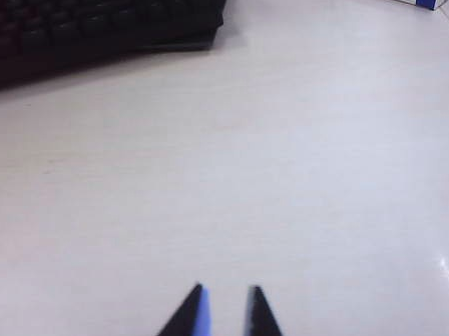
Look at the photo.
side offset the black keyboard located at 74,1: 16.7 centimeters left
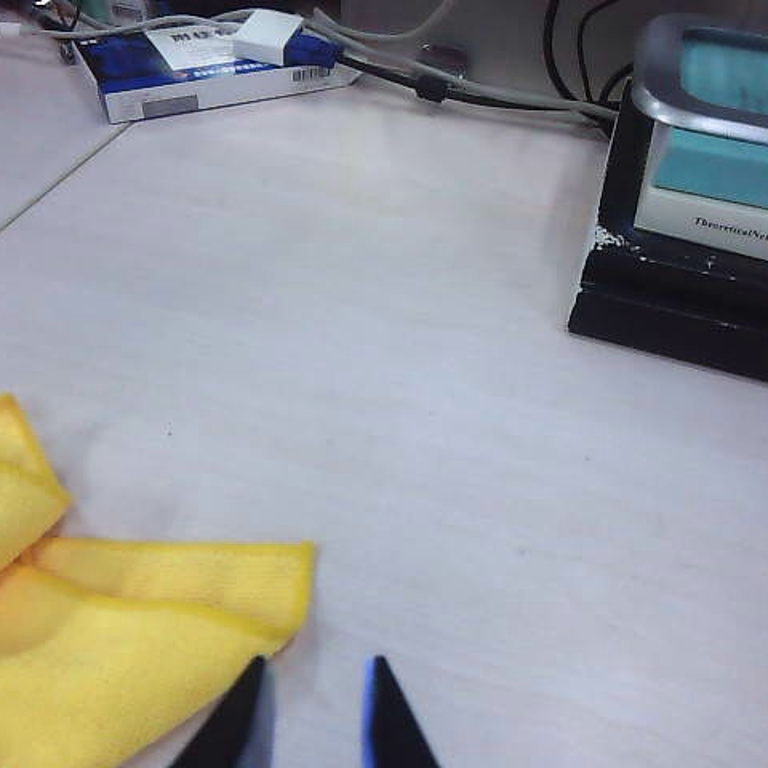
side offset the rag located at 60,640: 9.9 centimeters left
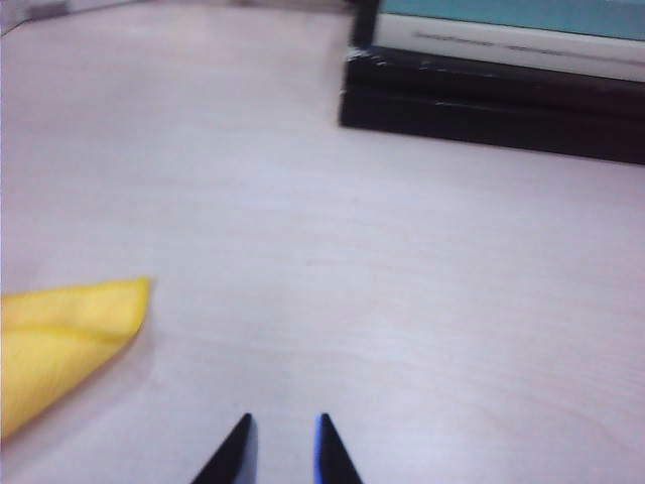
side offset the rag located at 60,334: 10.3 centimeters left
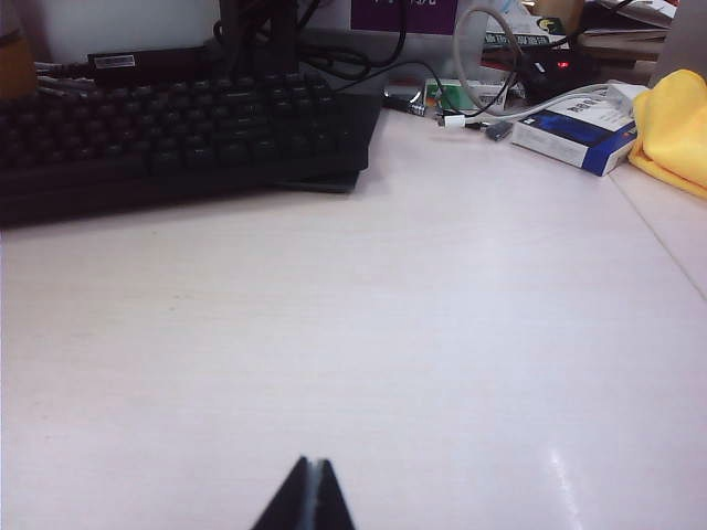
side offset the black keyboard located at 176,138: 13.7 centimeters left
